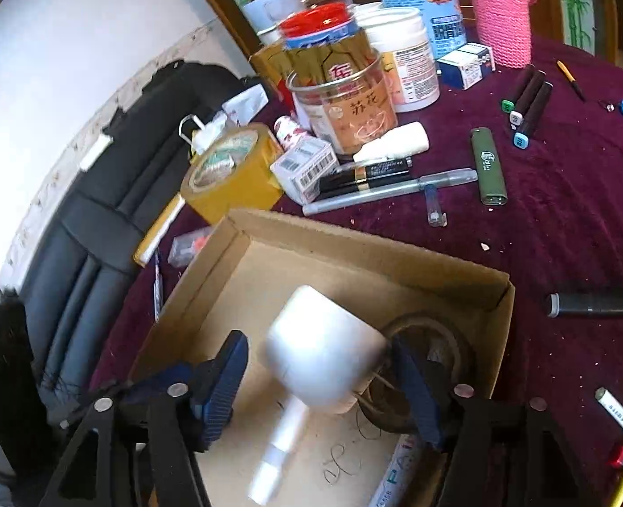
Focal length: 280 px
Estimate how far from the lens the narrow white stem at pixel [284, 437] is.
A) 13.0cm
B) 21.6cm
A)
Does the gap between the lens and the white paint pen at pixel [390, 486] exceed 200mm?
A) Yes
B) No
B)
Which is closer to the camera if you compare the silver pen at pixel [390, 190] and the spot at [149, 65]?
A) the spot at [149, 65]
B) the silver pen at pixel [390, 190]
B)
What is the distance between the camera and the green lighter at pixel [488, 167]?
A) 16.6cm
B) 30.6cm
A)
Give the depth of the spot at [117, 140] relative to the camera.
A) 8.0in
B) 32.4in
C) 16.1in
B)
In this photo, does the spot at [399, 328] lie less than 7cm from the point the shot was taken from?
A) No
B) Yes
A)
